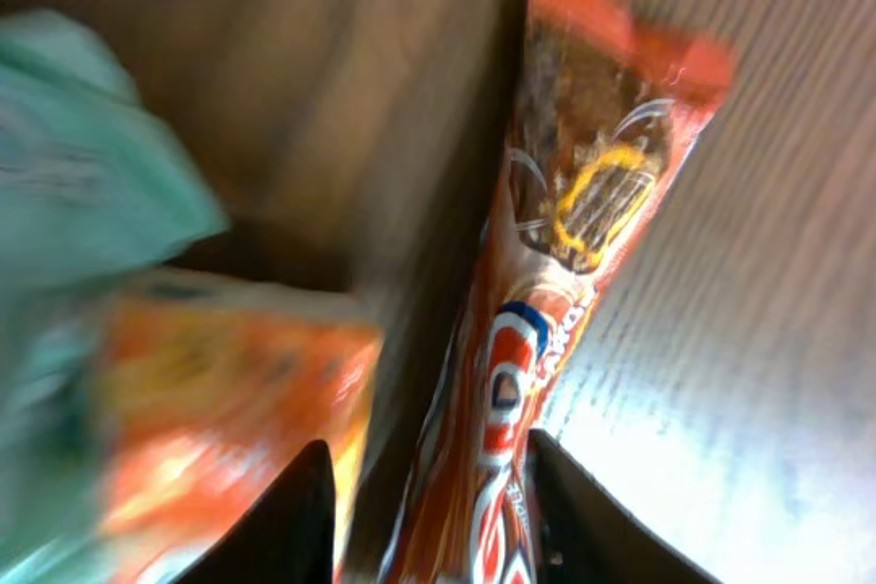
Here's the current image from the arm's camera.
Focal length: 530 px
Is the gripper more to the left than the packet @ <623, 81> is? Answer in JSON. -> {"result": true}
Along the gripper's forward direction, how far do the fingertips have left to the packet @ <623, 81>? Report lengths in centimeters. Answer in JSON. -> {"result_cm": 5.0}
